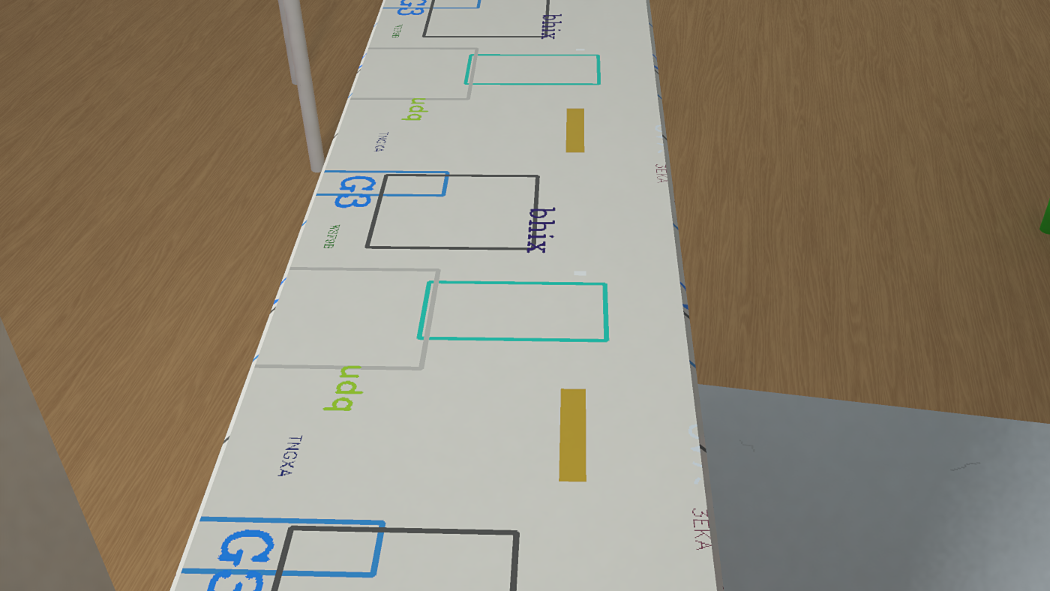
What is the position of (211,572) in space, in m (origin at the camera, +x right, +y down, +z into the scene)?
(-0.030, 0.027, 0.103)

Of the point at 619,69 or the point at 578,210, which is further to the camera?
the point at 619,69

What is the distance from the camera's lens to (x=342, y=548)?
4.12 inches

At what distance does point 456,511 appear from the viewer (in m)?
0.108

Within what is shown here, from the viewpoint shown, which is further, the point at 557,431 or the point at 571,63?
the point at 571,63

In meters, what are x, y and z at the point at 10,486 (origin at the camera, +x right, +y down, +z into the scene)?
(-0.207, 0.077, 0.425)

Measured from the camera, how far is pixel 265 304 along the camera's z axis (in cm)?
172.4

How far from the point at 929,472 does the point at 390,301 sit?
9.16 inches

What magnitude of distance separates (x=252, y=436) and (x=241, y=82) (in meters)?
2.355

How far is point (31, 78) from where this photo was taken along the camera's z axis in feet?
7.795

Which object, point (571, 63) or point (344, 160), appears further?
point (571, 63)

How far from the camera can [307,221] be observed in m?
0.150

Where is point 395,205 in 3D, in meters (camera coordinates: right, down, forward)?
(-0.019, -0.013, 0.153)

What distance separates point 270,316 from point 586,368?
1.61 inches

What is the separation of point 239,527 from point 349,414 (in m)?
0.018

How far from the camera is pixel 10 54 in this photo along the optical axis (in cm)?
247.5

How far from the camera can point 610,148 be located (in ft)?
0.538

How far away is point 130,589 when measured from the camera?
1.291 meters

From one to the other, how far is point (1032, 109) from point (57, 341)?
190.6cm

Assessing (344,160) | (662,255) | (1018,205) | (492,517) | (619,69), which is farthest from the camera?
(1018,205)

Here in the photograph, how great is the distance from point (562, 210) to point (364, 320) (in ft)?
0.115

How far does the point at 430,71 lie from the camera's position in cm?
18.6

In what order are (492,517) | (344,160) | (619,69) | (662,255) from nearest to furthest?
1. (492,517)
2. (662,255)
3. (344,160)
4. (619,69)
